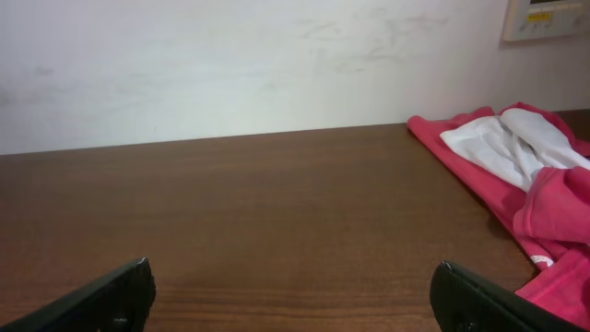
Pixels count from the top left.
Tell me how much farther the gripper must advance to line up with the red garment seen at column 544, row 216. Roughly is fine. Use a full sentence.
The forward distance from the fingertips along the tool axis to the red garment seen at column 544, row 216 is 0.17m.

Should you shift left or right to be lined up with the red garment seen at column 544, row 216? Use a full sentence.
The red garment seen at column 544, row 216 lies to the gripper's right.

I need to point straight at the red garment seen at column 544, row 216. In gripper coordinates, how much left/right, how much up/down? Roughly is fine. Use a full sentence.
The alignment correction needed for the red garment seen at column 544, row 216 in the end effector's frame is 0.24m to the right and 0.09m down.

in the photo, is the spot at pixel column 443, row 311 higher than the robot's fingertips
No.

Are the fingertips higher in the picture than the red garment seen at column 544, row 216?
No.

